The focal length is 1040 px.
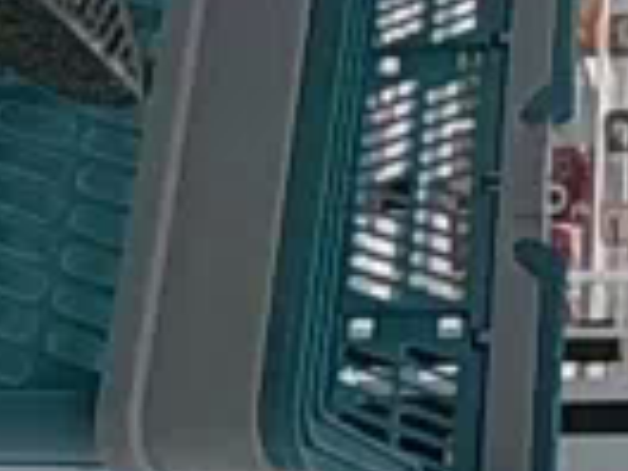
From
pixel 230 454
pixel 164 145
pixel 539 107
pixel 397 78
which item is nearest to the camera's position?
pixel 230 454

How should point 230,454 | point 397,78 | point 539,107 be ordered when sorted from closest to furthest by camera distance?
point 230,454 → point 539,107 → point 397,78

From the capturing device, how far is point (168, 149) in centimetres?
31.3

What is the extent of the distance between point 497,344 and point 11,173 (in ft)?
0.962

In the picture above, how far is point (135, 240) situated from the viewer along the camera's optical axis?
30.5 cm

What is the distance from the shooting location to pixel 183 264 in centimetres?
30.0

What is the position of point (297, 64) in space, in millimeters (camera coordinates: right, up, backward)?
(-3, 48, -311)

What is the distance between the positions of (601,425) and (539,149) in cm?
96.5

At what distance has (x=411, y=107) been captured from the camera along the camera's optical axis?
0.647m

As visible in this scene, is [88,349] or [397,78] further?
[397,78]

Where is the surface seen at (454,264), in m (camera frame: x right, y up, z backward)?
(0.081, -0.016, -0.599)

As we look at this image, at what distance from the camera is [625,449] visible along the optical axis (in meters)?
2.155

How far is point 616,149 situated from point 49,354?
1.356 m

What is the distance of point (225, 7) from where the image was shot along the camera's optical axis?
329 mm

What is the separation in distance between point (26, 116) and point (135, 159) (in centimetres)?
4.5

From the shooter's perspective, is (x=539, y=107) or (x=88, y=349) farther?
(x=539, y=107)

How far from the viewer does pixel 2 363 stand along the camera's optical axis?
0.334 m

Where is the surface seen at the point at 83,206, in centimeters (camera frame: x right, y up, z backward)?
(-6.8, 0.8, -34.3)

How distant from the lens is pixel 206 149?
0.311m

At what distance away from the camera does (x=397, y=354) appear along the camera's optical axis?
590 mm

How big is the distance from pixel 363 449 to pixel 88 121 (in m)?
0.137

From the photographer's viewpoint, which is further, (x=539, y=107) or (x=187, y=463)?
(x=539, y=107)

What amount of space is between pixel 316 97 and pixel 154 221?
5.7 cm
